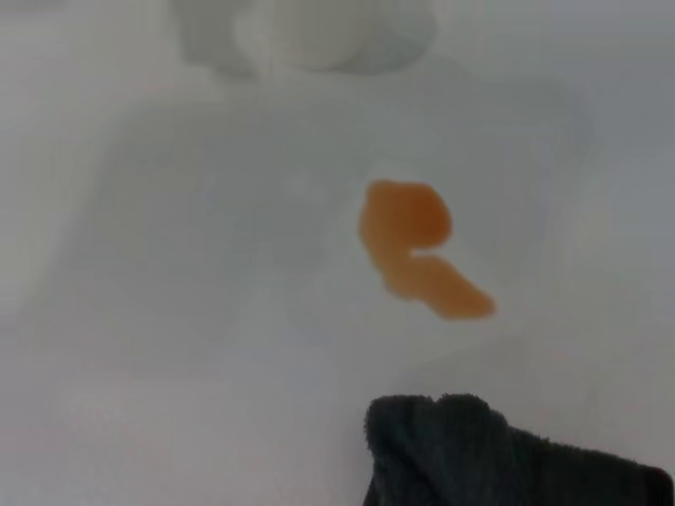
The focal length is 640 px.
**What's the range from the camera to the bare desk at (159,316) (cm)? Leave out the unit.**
24.4

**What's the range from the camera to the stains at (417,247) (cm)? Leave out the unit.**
26.6

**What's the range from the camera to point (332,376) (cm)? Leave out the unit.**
23.6

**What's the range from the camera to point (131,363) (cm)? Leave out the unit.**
23.5

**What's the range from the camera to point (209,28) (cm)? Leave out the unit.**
32.2

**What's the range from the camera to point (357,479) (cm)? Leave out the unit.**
22.0

